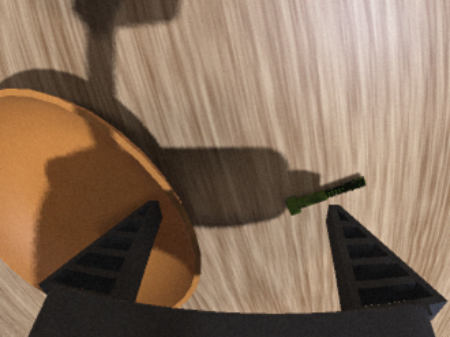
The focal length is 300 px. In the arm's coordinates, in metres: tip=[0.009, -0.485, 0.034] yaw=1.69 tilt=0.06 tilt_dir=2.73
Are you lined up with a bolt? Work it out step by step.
Bolt: at (321, 195)
Going straight down, the gripper lands at: (244, 176)
Offset right in the image ≈ 0.040 m
Offset up in the image ≈ -0.008 m
Image right, in the arm's axes = (cos(yaw), sin(yaw)) = (cos(1.69), sin(1.69)) = (-0.119, 0.993)
Image up, in the arm's axes = (-sin(yaw), cos(yaw)) = (-0.993, -0.119)
Move = offset right · image right + offset up · image up = 0.040 · (-0.119, 0.993) + (-0.008) · (-0.993, -0.119) = (0.003, 0.041) m
Goal = tip + move = (0.009, -0.485) + (0.003, 0.041) = (0.012, -0.444) m
Length of the move = √(0.003² + 0.041²) = 0.041 m
Lined up (within 0.02 m)? 0.041 ≥ 0.02, so no
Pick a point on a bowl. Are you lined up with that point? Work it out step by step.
Bowl: at (66, 190)
Going straight down, the gripper lands at: (244, 176)
Offset right in the image ≈ -0.109 m
Offset up in the image ≈ -0.009 m
Image right, in the arm's axes = (cos(yaw), sin(yaw)) = (cos(1.69), sin(1.69)) = (-0.119, 0.993)
Image up, in the arm's axes = (-sin(yaw), cos(yaw)) = (-0.993, -0.119)
Move = offset right · image right + offset up · image up = -0.109 · (-0.119, 0.993) + (-0.009) · (-0.993, -0.119) = (0.022, -0.107) m
Goal = tip + move = (0.009, -0.485) + (0.022, -0.107) = (0.031, -0.592) m
Length of the move = √(0.022² + (-0.107)²) = 0.109 m
Lined up (within 0.02 m)? 0.109 ≥ 0.02, so no
